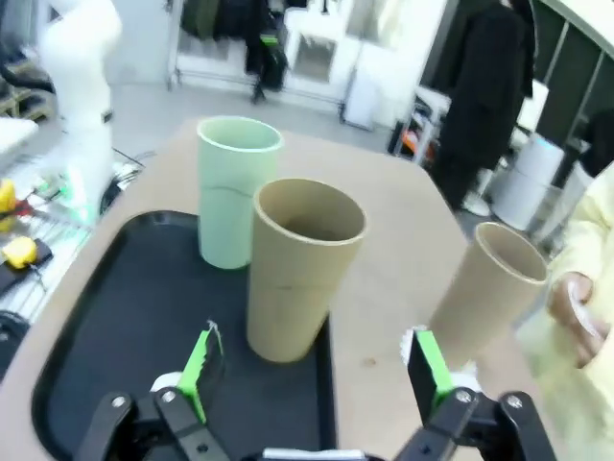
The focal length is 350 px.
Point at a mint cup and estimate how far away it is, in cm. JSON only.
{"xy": [235, 187], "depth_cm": 32.4}
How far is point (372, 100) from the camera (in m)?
3.62
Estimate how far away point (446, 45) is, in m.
3.36
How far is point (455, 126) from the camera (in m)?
1.88
